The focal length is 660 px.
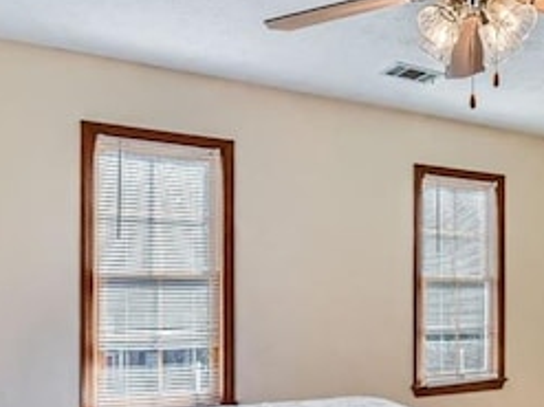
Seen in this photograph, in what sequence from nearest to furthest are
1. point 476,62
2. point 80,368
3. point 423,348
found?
point 476,62 → point 80,368 → point 423,348

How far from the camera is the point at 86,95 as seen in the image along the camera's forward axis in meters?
3.66

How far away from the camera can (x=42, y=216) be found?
11.5ft

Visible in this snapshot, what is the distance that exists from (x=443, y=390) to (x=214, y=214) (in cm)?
189

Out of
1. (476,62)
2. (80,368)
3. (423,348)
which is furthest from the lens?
(423,348)

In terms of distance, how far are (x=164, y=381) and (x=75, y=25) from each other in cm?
176

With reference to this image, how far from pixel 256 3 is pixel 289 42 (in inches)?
17.3

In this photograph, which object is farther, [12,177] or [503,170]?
[503,170]

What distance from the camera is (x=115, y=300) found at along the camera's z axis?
361 cm

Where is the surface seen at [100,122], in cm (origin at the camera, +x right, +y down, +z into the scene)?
(-82, -38, 367)

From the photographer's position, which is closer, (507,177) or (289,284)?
(289,284)

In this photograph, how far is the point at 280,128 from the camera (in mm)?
3995

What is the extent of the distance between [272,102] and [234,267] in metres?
0.98

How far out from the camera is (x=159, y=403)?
3574 mm

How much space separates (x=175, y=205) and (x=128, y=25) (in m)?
0.96

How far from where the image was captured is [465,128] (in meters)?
4.48

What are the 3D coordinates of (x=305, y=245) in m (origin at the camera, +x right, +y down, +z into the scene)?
(0.21, 0.25, 3.96)

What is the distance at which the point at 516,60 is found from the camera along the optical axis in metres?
3.21

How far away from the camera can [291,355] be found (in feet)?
12.6

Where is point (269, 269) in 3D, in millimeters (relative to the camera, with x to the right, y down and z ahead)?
(3, 388, 3862)

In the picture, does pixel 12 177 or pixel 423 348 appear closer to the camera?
pixel 12 177

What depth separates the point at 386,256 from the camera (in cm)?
417

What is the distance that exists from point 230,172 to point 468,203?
1.73m
